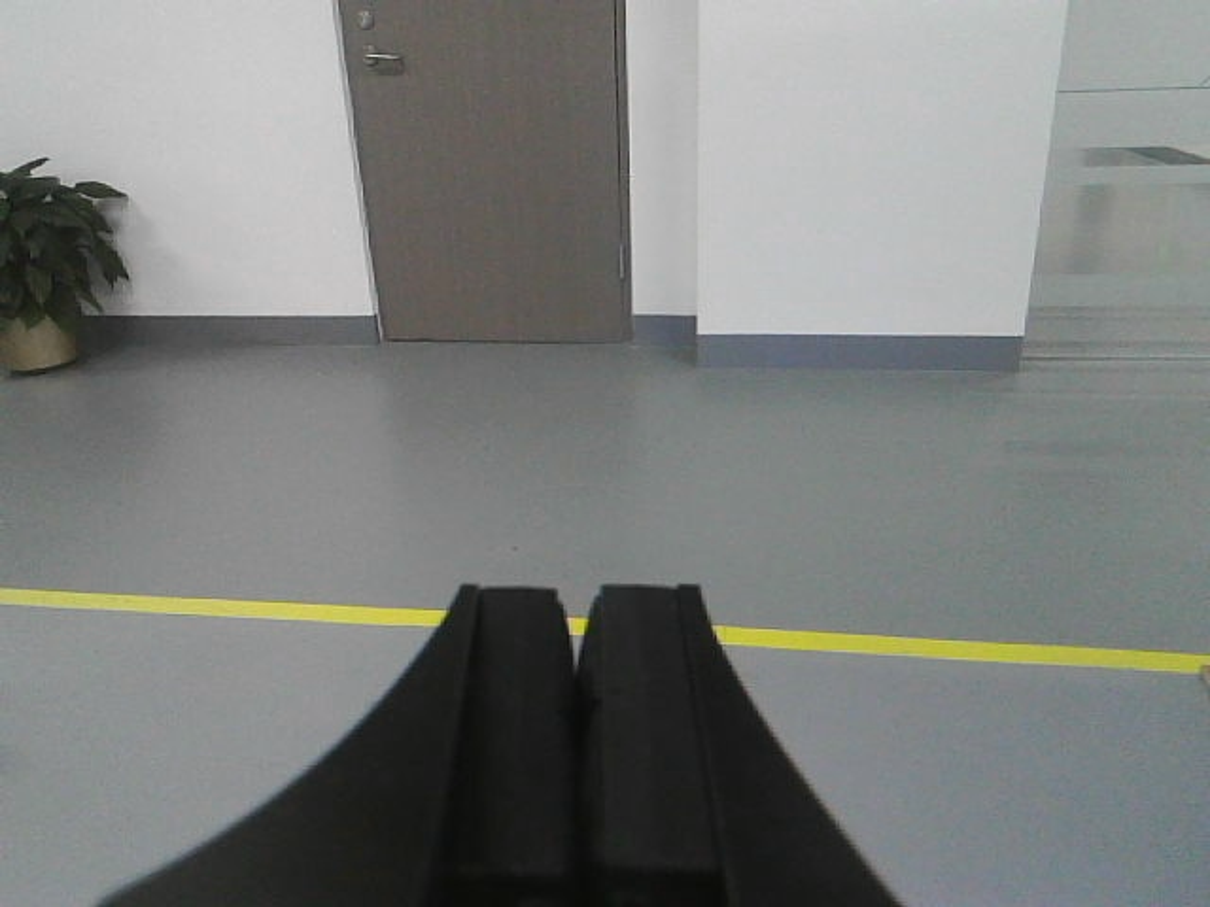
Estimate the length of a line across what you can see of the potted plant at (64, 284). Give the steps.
True span ~ 59.7 cm
Edge pixels: (64, 186), (64, 363)
Span in the image = 363 - 186 = 177 px
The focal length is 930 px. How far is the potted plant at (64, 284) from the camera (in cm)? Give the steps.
Distance from the camera = focal length * true span / span in the image = 930 * 59.7 / 177 = 313.7 cm
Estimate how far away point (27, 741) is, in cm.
146.4
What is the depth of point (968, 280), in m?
2.731
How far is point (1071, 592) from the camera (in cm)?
171.3
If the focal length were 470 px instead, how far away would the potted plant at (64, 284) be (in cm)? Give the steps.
Distance from the camera = focal length * true span / span in the image = 470 * 59.7 / 177 = 158.5 cm
